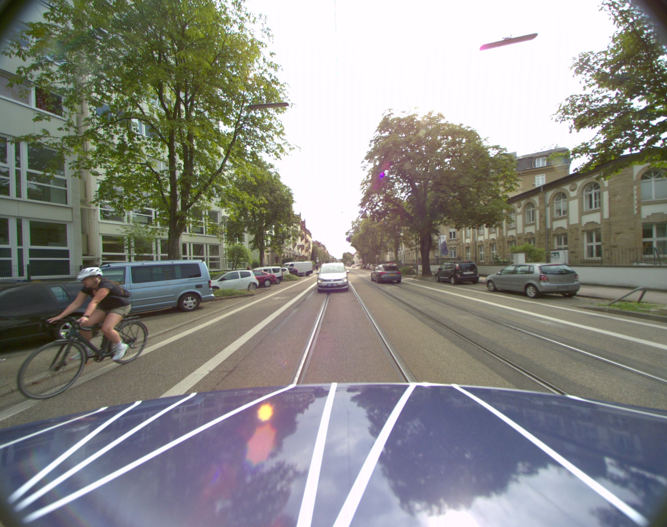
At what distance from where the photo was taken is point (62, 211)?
12.1m

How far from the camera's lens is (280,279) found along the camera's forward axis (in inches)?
852

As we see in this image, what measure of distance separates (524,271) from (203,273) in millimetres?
13628

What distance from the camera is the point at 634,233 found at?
50.3 ft

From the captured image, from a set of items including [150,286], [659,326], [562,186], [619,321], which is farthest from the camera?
[562,186]

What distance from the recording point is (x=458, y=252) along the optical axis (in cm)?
4402

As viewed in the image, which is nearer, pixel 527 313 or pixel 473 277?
pixel 527 313

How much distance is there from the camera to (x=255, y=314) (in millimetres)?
8498

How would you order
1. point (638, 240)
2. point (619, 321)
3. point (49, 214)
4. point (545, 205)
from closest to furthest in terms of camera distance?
point (619, 321) → point (49, 214) → point (638, 240) → point (545, 205)

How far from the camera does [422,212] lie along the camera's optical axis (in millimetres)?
23107

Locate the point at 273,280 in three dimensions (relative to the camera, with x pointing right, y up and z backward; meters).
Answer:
(-4.92, -1.11, -18.74)

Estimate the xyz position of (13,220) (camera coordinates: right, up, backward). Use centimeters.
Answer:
(-1481, 211, -1080)

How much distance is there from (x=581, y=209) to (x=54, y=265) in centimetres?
3418

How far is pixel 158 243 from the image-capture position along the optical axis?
63.6ft

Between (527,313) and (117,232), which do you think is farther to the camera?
(117,232)

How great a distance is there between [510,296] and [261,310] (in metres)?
11.2

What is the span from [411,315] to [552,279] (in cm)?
640

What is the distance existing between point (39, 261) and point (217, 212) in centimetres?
1618

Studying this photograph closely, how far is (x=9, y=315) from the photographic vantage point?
4.87 metres

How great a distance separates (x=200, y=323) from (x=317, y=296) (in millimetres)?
6150

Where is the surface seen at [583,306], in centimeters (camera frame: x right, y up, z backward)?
(864, -141, -814)

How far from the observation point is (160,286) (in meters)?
8.20

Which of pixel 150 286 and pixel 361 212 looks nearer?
pixel 150 286
